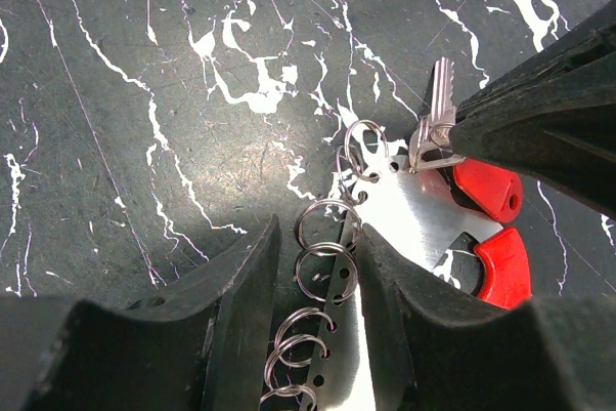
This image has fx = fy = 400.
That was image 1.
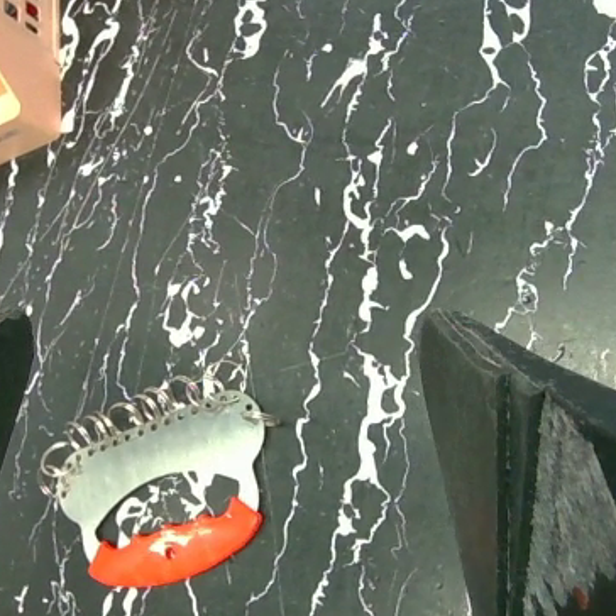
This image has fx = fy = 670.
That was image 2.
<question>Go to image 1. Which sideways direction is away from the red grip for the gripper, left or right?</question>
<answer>left</answer>
